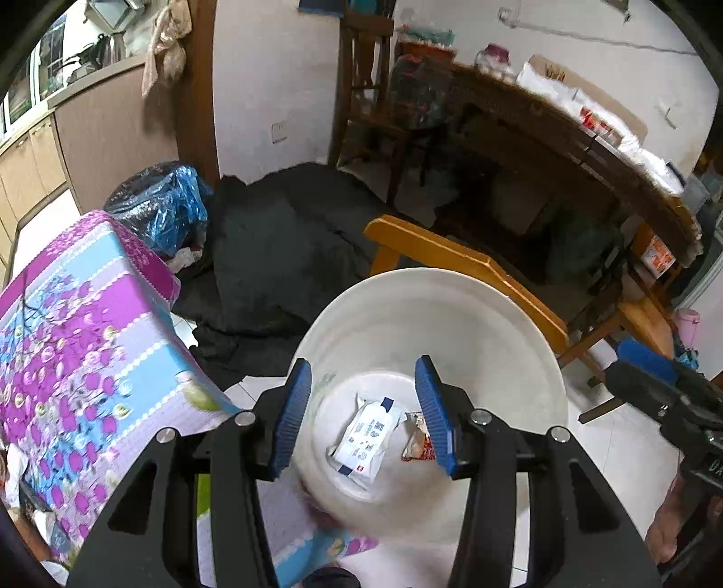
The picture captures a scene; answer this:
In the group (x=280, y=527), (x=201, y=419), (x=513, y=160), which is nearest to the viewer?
(x=280, y=527)

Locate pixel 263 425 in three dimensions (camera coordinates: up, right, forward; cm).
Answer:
(-3.8, -3.0, 7.2)

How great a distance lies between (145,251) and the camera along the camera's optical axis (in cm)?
40.5

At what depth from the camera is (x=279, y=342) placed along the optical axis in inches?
28.83

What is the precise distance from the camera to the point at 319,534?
0.446 feet

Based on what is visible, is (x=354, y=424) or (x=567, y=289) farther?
(x=567, y=289)

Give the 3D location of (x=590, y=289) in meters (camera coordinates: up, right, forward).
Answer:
(0.049, 1.179, 1.087)

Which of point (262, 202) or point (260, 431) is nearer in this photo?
point (260, 431)

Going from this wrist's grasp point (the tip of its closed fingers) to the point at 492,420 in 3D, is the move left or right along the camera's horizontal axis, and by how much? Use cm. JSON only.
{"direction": "right", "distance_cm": 3.7}

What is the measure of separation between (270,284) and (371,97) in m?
1.20

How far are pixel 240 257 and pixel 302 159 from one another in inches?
29.15

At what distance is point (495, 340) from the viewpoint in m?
0.28

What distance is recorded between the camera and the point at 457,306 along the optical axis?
0.927ft

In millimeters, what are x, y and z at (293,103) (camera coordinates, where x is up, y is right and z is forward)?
(832, -302, 942)

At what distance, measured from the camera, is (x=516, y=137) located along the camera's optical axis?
0.49 meters

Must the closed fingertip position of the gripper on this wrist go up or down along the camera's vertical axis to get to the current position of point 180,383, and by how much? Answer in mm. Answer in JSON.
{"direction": "down", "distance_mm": 32}

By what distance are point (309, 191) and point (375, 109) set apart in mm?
683

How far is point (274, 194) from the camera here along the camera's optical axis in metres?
0.93

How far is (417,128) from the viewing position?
1096 millimetres

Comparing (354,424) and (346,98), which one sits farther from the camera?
(346,98)

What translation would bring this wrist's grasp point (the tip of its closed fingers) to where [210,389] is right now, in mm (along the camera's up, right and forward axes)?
(-39, -126, 63)

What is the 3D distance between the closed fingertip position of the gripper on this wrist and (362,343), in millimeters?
186

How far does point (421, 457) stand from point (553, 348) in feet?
0.73

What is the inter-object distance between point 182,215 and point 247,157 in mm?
415

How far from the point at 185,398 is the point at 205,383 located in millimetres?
27

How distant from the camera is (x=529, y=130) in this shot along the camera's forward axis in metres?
0.38

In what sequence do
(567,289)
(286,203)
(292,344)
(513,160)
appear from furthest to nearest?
(567,289) > (286,203) > (292,344) > (513,160)
